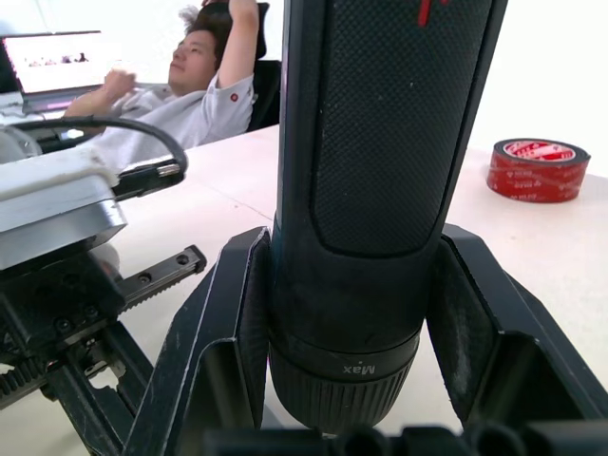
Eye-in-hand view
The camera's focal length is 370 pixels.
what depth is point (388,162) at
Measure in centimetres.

6.2

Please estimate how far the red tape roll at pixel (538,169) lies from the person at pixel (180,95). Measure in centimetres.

82.5

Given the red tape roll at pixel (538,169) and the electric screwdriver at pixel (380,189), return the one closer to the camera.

electric screwdriver

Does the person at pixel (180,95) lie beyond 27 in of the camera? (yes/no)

Yes.

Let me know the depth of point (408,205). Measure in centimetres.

6.6

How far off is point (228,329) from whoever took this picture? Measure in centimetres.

6.0

